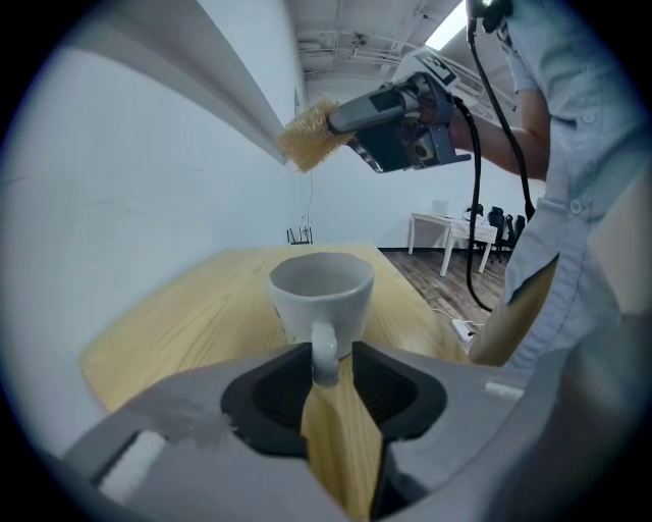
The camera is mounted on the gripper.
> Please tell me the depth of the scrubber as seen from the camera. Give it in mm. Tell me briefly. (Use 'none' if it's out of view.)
Maybe 122 millimetres.
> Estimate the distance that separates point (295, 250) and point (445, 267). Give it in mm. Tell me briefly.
Estimated: 1862 millimetres.
